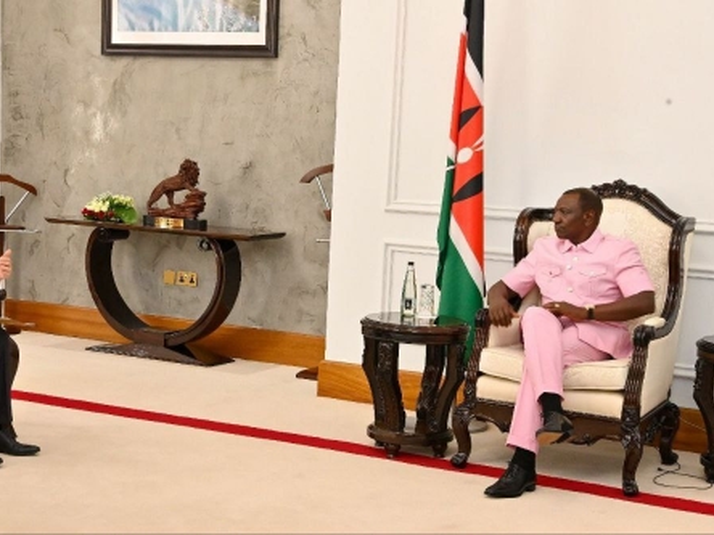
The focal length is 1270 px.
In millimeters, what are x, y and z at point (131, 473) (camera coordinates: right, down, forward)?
(-855, 779, 4793)

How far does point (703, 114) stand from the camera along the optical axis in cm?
556

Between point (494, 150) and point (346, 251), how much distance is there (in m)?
0.94

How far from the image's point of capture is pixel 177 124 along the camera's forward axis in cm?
762

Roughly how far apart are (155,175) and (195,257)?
568mm

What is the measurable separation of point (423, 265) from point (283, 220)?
4.46 ft

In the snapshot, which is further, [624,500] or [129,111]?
[129,111]

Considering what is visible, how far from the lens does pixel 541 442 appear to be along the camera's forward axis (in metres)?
4.76

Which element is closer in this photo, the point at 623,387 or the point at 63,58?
the point at 623,387

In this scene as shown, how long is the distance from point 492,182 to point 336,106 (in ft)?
3.46

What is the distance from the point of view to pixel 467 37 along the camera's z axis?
569 cm

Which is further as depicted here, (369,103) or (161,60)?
(161,60)

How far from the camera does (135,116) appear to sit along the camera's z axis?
7752 millimetres

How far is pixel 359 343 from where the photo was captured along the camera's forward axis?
6.43 m

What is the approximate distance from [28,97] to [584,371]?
183 inches

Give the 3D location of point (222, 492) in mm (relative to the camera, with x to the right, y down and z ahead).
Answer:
(-486, 815, 4593)

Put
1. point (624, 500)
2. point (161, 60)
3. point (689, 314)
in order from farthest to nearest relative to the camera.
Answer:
point (161, 60) > point (689, 314) > point (624, 500)

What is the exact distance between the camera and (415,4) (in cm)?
617

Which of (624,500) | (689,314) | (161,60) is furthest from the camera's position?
(161,60)

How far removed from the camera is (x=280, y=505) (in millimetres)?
4463

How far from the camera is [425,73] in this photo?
6173 mm

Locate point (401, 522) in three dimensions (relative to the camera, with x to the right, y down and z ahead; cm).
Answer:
(15, 87, 433)

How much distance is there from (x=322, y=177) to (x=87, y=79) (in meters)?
1.77
